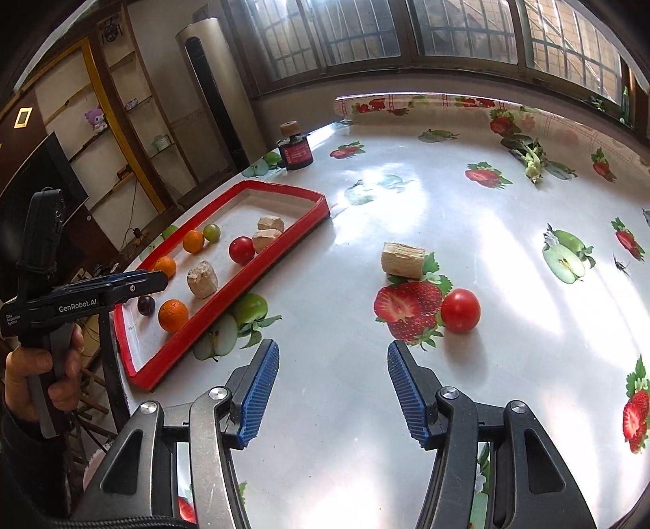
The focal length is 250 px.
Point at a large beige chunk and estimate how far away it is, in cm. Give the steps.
Pixel: (400, 259)
Edges: (381, 256), (423, 264)
Apparent size = √((423 - 381)² + (264 - 256)²) = 43 px
Actual size ≈ 3.6 cm
Depth = focal length × actual size / apparent size = 250 × 3.6 / 43 = 20.9 cm
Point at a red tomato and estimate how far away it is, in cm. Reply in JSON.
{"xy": [461, 307], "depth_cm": 15.9}
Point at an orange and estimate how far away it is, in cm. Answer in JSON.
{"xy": [172, 315], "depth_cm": 22.0}
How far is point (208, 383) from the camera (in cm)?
19.2
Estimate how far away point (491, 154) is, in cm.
34.3
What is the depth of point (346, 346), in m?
0.190
